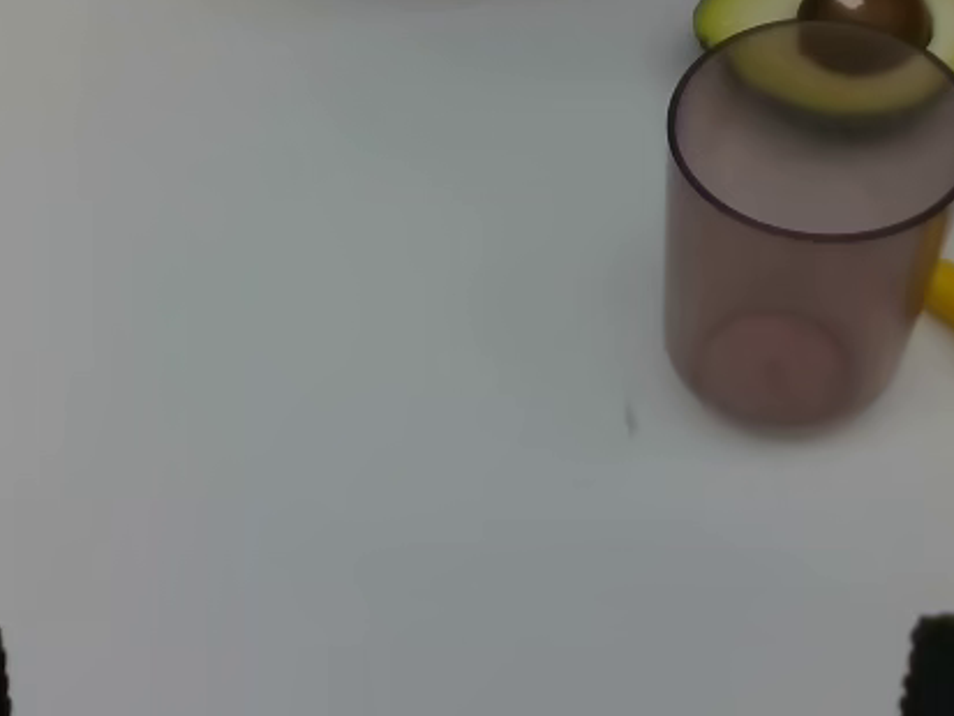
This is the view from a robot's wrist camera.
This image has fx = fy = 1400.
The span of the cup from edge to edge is 6.5 cm.
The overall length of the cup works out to 10.4 cm.
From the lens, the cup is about 30.2 cm away.
